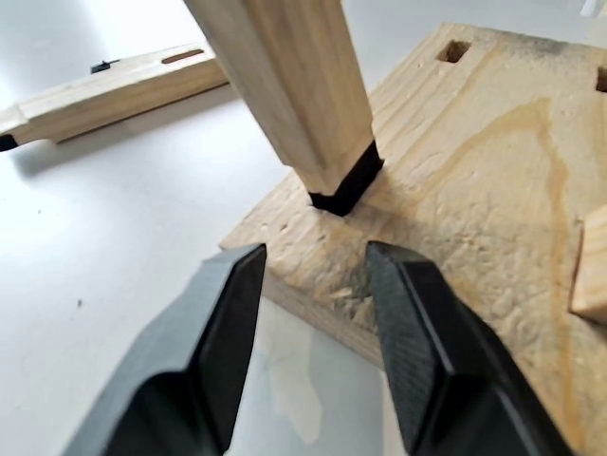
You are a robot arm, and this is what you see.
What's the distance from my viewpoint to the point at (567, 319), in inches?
3.3 in
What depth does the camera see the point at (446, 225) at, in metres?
0.107 m
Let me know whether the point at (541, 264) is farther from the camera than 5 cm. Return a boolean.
True
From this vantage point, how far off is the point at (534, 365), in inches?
3.1 in
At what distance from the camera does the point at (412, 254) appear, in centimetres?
8.1 cm
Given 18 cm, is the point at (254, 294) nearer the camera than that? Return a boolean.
True
